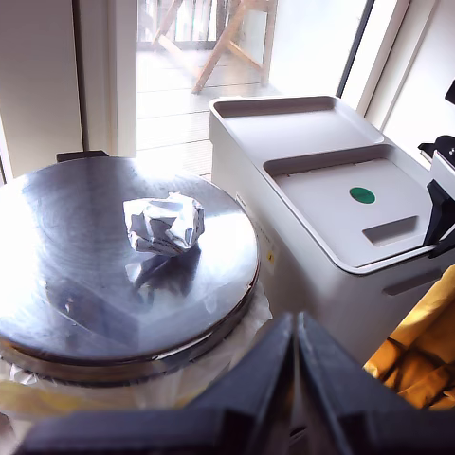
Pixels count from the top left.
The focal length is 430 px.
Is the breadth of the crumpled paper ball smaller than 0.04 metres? No.
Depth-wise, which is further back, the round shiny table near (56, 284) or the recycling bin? The recycling bin.
